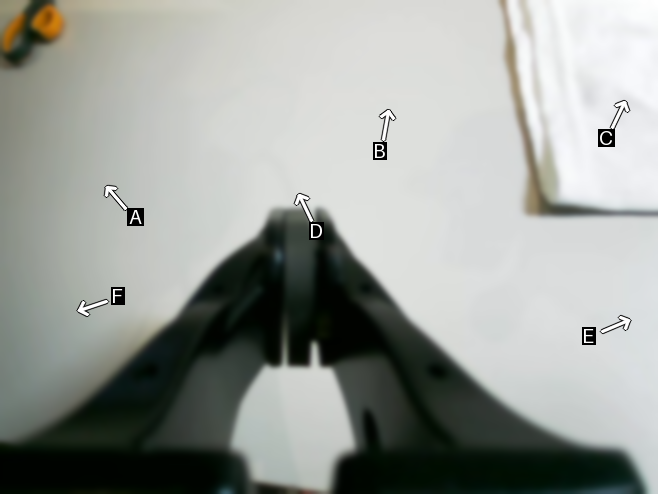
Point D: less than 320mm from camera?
yes
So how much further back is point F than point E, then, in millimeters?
The distance from the camera to point F exceeds that to point E by 89mm.
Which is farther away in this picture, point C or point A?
Of point C and point A, the more distant from the viewpoint is point A.
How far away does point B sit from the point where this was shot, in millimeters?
The distance from the camera to point B comes out to 252mm.
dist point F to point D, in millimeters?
Between point F and point D, the distance is 184mm.
